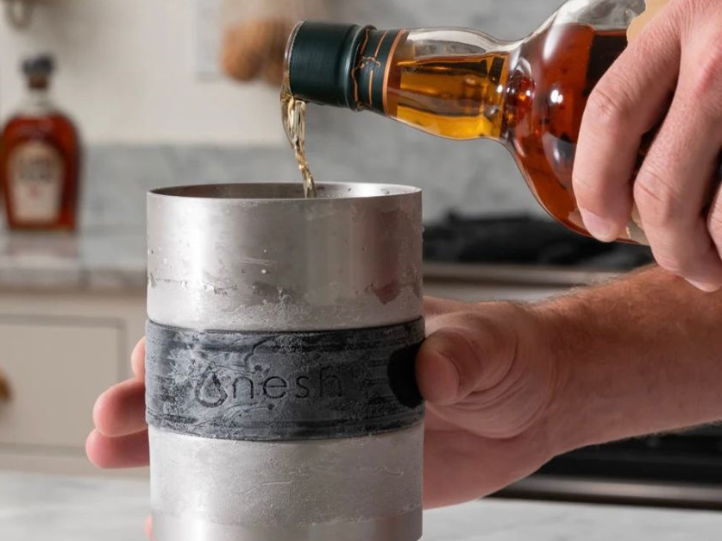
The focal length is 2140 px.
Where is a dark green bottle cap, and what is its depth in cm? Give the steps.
Location: (324, 62)
Opposite edges: (317, 103), (331, 22)
Span in the image = √((331 − 317)² + (103 − 22)²) = 82 px
Real span ≈ 3.5 cm
Depth = focal length × real span ÷ span in the image = 2140 × 3.5 ÷ 82 = 91.3 cm
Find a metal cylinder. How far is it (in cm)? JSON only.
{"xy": [285, 370], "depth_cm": 83.2}
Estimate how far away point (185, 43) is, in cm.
243.0
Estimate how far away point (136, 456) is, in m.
1.03
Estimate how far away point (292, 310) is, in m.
0.83
